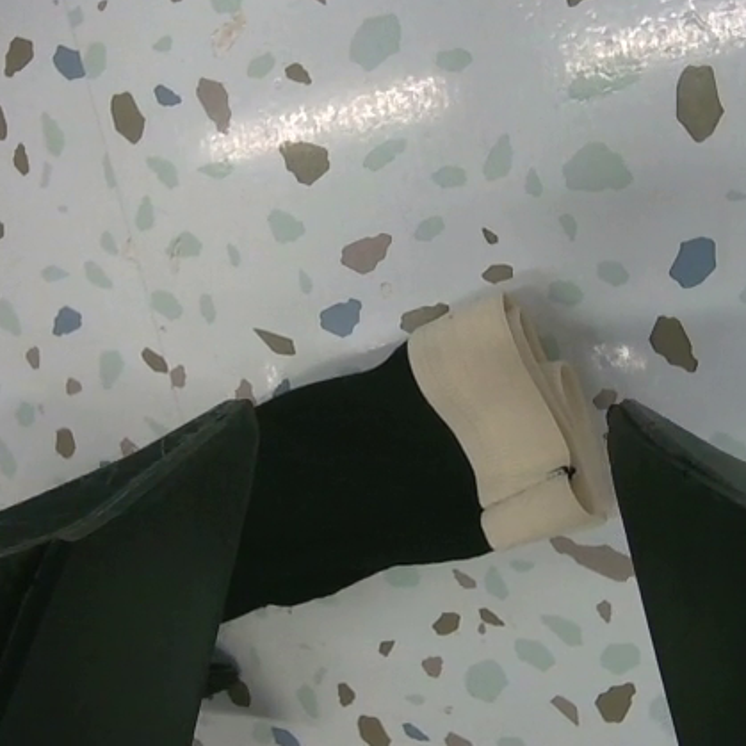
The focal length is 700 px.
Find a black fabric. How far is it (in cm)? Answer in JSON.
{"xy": [362, 474], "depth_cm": 25.6}
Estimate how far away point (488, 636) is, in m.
0.270
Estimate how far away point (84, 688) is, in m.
0.078
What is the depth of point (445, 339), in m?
0.227
